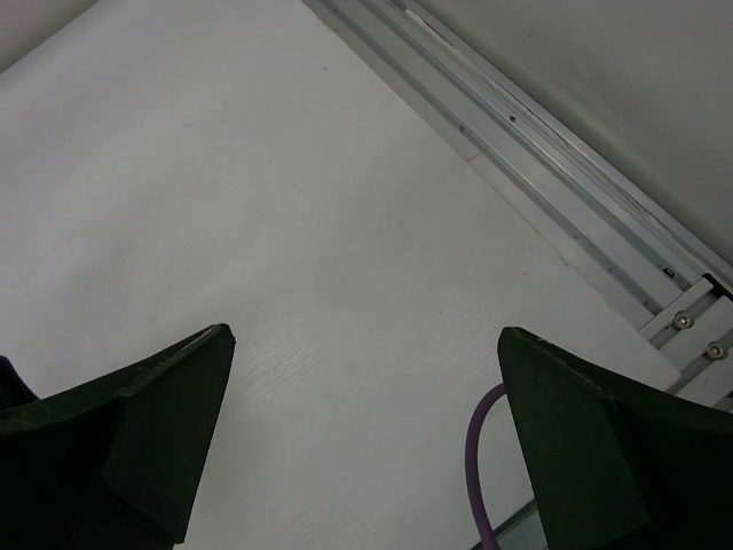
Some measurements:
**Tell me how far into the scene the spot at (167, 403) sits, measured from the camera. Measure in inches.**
Around 4.1in.

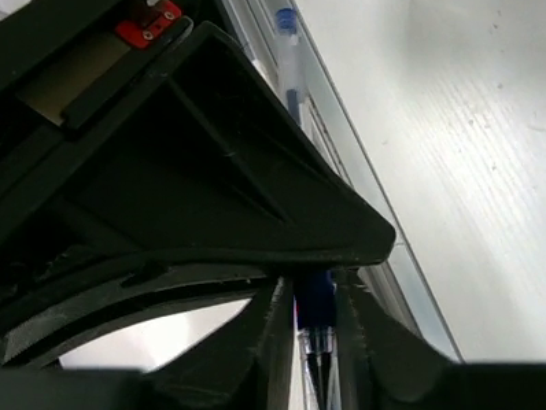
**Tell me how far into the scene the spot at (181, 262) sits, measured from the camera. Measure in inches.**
Around 4.4in.

